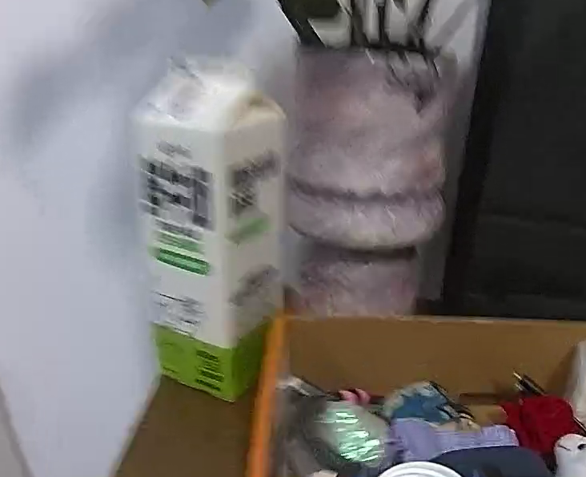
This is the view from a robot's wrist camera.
[request] Camera-to-spot at <298, 123> range?
[reply] ~17.5 inches
[request] Can you tell me which is farther away, the spot at <246, 297> or the spot at <125, 395>?
[reply] the spot at <125, 395>
[request] Depth estimate for the spot at <98, 247>, please.
[reply] ~25.3 inches
[request] Tell me which of the spot at <170, 60> and the spot at <503, 364> is more distant from the lens.
[reply] the spot at <170, 60>
